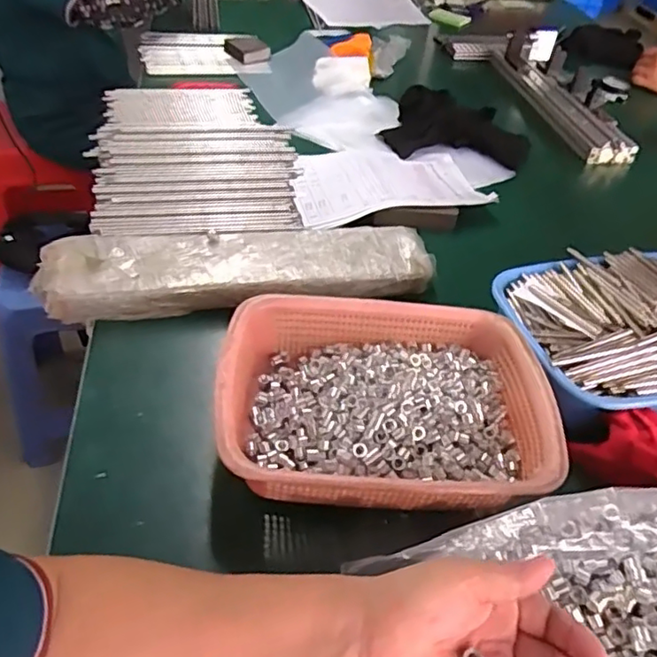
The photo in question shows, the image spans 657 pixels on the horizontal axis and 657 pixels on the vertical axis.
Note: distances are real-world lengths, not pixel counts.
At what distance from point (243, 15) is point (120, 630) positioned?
4.791ft

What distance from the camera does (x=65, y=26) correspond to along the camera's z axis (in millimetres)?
1097

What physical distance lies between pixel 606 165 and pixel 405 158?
14.17 inches

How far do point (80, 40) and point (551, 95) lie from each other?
92.0 centimetres

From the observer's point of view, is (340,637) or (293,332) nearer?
(340,637)

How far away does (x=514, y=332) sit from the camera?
23.45 inches

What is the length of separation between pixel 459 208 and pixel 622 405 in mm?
382

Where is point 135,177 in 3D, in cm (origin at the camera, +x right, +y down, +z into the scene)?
(-23.9, -18.7, 74.1)

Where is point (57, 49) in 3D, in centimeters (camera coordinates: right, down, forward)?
(-51.3, -53.0, 113.4)

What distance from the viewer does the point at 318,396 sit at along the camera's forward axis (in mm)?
559

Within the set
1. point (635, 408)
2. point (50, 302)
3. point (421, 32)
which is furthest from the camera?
point (421, 32)

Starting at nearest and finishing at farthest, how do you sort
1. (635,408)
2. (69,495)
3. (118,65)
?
(69,495)
(635,408)
(118,65)

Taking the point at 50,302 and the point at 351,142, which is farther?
the point at 351,142

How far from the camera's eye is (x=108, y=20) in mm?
1076

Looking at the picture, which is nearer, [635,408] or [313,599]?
[313,599]

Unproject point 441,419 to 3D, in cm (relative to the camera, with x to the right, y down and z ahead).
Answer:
(10.2, 8.2, 54.1)

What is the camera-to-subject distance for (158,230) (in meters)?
0.707

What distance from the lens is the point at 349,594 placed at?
349 mm

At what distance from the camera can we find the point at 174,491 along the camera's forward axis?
50.0cm

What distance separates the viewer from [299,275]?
683 mm

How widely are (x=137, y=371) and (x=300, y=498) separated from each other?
220 mm

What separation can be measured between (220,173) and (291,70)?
492 millimetres

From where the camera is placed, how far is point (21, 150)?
1.310 metres
